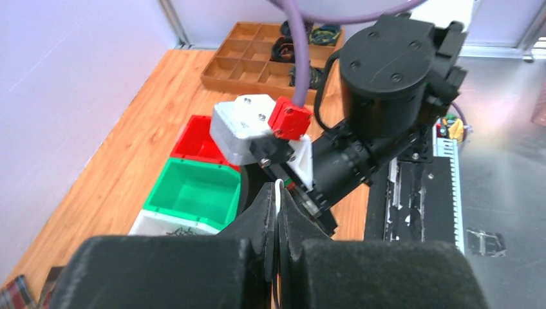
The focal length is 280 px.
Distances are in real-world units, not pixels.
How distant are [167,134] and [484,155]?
2.422 feet

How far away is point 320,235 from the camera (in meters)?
0.08

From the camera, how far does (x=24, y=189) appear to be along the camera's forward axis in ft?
1.94

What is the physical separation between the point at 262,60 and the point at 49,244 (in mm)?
703

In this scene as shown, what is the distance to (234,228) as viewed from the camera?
87mm

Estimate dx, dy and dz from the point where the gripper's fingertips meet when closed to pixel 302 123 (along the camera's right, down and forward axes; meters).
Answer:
(0.017, -0.040, 0.030)

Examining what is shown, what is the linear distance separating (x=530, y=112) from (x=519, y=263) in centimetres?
34.7

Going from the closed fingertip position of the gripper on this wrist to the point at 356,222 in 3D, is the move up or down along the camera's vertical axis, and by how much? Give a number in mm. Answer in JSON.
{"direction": "down", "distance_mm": 107}

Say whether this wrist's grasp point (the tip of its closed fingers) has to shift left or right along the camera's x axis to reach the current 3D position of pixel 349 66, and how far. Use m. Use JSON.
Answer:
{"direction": "right", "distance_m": 0.047}

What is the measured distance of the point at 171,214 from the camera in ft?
1.68

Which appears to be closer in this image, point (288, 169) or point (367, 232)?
point (288, 169)

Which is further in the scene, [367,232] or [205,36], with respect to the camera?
[205,36]

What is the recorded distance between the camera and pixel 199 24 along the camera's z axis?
3.074 feet

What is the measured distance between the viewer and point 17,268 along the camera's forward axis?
0.59m

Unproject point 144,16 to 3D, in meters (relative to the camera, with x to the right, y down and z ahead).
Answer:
(-0.403, -0.426, 0.831)

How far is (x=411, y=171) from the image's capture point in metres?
0.57

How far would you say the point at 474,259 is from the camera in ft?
1.53

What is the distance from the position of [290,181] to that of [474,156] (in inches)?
21.25

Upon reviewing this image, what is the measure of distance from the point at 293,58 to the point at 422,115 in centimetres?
54.5

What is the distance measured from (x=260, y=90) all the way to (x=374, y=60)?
1.899 ft

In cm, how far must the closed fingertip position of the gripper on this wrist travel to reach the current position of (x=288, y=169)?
5.3

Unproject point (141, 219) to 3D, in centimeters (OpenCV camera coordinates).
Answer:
(-25.7, 11.7, 52.2)

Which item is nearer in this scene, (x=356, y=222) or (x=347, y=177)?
(x=347, y=177)

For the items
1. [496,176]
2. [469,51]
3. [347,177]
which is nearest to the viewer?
[347,177]

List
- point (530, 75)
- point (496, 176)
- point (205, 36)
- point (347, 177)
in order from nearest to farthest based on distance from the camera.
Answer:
point (347, 177)
point (496, 176)
point (530, 75)
point (205, 36)

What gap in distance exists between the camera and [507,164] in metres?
0.55

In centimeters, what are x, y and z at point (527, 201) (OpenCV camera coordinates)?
(45.7, 8.2, 50.4)
